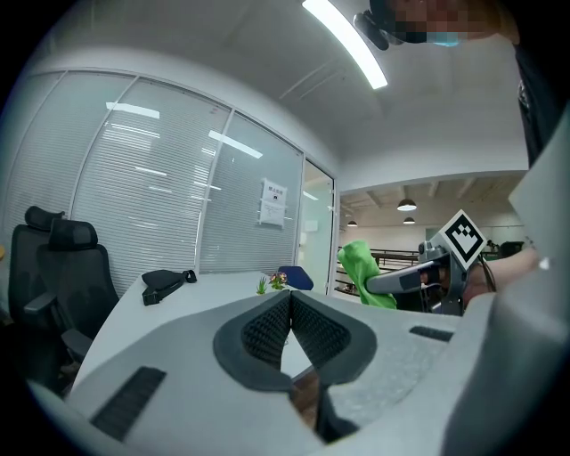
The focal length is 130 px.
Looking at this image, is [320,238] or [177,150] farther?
[320,238]

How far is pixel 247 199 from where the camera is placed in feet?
4.078

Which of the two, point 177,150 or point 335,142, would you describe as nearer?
point 177,150

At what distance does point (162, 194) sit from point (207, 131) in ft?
2.217

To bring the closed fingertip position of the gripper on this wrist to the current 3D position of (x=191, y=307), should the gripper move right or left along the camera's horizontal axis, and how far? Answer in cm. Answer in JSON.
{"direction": "left", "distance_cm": 42.7}

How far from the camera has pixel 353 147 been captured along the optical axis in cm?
239.8

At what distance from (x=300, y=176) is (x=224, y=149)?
1.017 meters

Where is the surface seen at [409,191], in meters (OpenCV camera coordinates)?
(3.358, -0.906, 2.851)

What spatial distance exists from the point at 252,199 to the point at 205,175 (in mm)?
486

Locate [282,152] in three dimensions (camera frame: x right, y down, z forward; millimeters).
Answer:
(-43, -898, 1545)

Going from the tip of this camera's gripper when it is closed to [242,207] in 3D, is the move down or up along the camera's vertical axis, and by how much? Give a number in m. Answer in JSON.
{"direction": "up", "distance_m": 0.222}

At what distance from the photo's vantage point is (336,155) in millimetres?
2469

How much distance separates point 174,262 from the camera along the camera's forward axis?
0.811m

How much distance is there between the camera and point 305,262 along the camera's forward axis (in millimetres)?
1917

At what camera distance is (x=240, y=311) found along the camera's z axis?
0.074 metres

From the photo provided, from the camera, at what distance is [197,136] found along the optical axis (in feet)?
2.963

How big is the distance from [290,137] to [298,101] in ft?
2.812

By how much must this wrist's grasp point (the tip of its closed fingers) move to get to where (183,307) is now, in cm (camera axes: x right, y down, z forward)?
(-45.5, 30.6, 33.2)

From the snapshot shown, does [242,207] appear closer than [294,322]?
No

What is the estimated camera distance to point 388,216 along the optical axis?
140.66 inches

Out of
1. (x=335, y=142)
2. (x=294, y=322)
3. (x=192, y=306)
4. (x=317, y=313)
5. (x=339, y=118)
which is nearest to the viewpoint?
(x=317, y=313)

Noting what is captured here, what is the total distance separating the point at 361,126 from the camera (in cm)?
215.8

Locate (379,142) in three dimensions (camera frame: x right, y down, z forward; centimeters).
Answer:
(173.6, -154.4, 195.6)

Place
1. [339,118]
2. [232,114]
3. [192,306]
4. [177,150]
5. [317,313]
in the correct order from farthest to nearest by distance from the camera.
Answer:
[339,118], [232,114], [177,150], [192,306], [317,313]

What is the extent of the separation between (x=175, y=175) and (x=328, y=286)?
2620 millimetres

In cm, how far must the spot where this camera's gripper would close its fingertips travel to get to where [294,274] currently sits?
126.5

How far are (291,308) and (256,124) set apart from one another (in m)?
1.726
